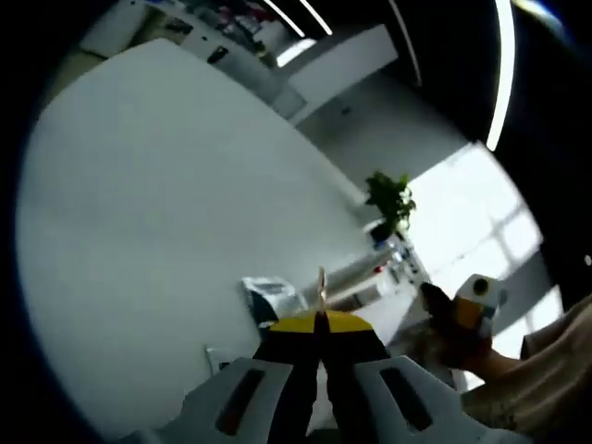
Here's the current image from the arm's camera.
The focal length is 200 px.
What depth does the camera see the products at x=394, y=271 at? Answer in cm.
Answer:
Around 107.1 centimetres
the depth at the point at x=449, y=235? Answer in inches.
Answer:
Around 76.8 inches
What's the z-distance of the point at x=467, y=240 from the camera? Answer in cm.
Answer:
Around 181.3 centimetres
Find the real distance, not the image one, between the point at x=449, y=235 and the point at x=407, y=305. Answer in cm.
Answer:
Around 147.8 centimetres
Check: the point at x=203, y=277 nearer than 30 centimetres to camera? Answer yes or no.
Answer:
Yes
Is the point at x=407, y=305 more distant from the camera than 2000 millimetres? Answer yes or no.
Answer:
No
